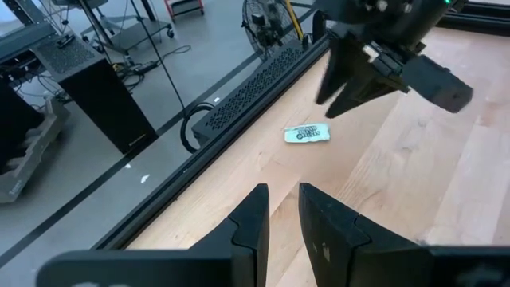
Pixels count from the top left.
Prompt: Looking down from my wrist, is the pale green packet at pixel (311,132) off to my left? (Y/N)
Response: N

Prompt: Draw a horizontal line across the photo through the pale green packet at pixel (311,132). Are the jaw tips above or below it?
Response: below

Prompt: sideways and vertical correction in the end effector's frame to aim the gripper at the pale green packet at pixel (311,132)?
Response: right: 0.064 m, down: 0.049 m

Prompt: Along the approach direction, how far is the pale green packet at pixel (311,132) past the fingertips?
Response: 0.247 m

